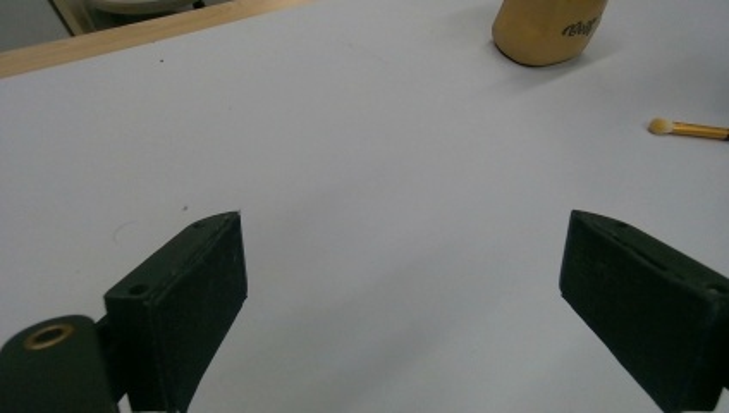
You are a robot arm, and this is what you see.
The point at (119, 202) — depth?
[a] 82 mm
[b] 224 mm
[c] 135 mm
b
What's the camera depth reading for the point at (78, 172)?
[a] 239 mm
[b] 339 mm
a
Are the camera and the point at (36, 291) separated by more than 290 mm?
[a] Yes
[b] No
b
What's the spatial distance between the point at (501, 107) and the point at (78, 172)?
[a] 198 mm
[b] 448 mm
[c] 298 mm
c
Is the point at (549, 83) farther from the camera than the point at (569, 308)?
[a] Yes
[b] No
a
